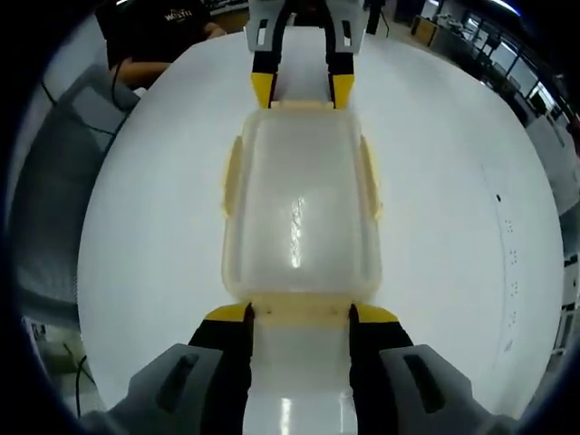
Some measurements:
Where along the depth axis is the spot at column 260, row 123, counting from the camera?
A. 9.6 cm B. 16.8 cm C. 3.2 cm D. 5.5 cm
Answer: B.
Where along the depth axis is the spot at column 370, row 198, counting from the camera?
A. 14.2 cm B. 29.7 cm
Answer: A.
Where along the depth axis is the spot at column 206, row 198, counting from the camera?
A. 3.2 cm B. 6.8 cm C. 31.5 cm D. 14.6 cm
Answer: D.
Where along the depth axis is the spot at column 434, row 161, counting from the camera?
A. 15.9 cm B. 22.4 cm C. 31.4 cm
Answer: A.
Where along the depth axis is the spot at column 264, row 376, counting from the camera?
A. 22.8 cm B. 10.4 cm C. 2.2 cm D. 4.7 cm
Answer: B.
